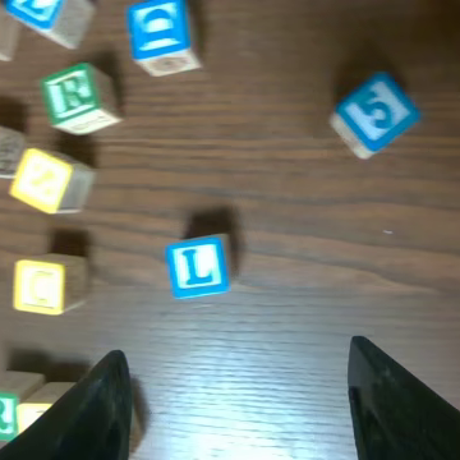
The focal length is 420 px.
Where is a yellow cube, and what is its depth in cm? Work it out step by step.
Location: (54, 180)
Opposite edges: (18, 169), (88, 197)
Apparent span = √((88 − 18)² + (197 − 169)²) = 75 px
Physical span ≈ 4.3 cm
Distance = focal length × physical span ÷ apparent span = 420 × 4.3 ÷ 75 = 24.1 cm
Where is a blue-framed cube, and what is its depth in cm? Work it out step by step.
Location: (377, 114)
Opposite edges: (354, 91), (393, 140)
Apparent span = √((393 − 354)² + (140 − 91)²) = 63 px
Physical span ≈ 3.1 cm
Distance = focal length × physical span ÷ apparent span = 420 × 3.1 ÷ 63 = 20.7 cm
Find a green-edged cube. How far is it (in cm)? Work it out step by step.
Location: (79, 90)
Opposite edges: (47, 110), (113, 89)
Apparent span = √((113 − 47)² + (110 − 89)²) = 69 px
Physical span ≈ 4.0 cm
Distance = focal length × physical span ÷ apparent span = 420 × 4.0 ÷ 69 = 24.3 cm
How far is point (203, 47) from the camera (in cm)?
24.9
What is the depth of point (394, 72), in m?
0.232
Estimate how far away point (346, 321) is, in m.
0.244
